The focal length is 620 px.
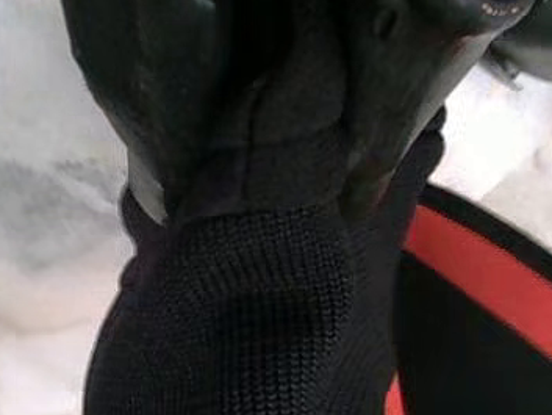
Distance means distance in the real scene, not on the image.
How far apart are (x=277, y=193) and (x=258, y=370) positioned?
0.059ft

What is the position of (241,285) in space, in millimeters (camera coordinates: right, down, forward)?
(-4, 8, 63)

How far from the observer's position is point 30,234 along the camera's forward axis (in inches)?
29.53

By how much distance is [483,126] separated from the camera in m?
0.838

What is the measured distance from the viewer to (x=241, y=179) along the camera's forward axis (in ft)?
0.201

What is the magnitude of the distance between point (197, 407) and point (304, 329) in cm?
1.4

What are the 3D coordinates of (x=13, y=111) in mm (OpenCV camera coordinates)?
(-302, -109, 704)

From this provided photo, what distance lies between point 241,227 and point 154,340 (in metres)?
0.017

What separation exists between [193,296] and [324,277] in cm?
1.4

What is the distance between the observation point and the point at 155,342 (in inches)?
2.66

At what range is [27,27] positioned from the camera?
0.684m

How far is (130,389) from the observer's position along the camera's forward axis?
7.0 centimetres

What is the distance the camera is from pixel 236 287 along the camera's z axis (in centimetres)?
6.3

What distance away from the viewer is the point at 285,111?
0.060 metres

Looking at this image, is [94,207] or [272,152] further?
[94,207]

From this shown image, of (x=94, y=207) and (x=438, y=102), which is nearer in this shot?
(x=438, y=102)

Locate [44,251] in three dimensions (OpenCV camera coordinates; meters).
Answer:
(-0.293, 0.055, 0.761)

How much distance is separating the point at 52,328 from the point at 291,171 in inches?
31.87

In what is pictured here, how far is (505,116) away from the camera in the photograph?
0.840m

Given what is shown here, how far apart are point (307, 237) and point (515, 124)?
2.780ft
